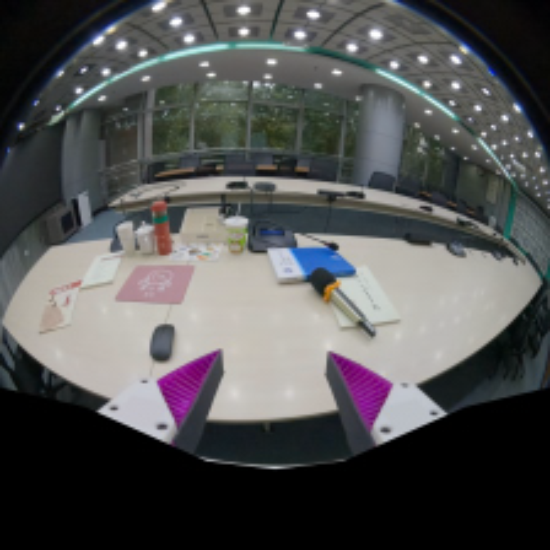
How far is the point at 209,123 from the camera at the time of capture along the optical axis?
4.068m

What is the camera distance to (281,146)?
15.790ft

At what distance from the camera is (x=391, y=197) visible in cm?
240.4

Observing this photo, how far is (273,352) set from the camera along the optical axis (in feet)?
1.566

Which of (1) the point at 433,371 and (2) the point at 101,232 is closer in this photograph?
(1) the point at 433,371

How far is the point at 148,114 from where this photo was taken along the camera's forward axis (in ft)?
11.108

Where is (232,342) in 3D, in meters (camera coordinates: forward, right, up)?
(0.492, -0.104, -0.164)

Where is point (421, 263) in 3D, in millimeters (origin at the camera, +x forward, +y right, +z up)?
(911, 742, 53)

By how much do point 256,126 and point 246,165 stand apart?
283.2cm

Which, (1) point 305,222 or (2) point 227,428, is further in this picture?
(1) point 305,222

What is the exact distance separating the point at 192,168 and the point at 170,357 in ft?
13.656

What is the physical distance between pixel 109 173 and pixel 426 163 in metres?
9.511

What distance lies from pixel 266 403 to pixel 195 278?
48.1 centimetres

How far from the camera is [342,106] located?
4.266 metres

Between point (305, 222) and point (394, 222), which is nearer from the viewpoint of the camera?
point (305, 222)

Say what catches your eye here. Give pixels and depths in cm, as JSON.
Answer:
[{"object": "pale table", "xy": [259, 320], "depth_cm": 56.1}, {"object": "red mouse mat", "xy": [155, 283], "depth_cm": 65.1}, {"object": "dark grey mouse", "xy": [163, 342], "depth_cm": 43.5}]

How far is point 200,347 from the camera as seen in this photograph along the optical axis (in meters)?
0.468

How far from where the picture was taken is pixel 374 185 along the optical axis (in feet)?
10.870
